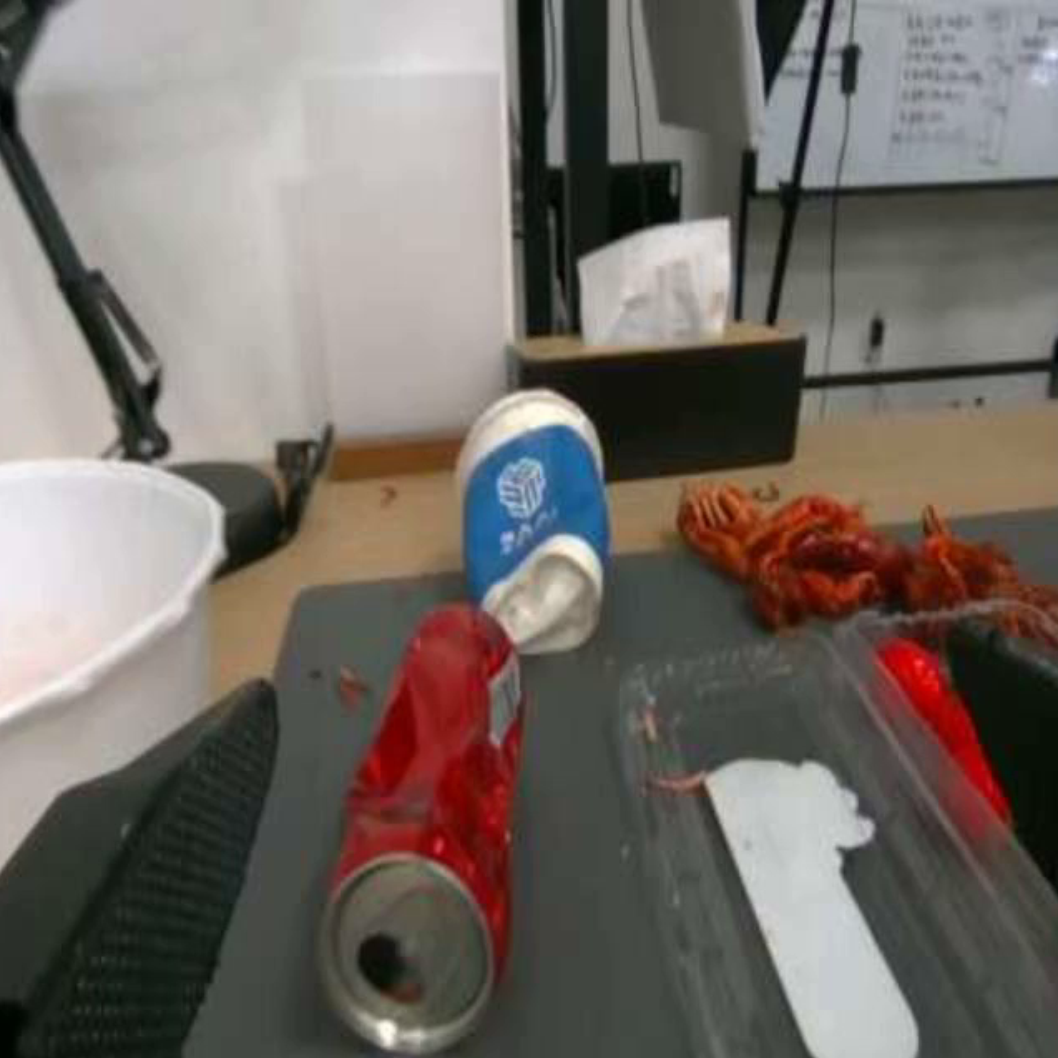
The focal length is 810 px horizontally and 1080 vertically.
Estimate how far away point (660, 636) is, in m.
0.448
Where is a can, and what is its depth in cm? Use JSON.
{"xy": [434, 816], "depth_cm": 24.8}
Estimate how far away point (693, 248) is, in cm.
64.9
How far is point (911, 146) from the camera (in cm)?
249.2
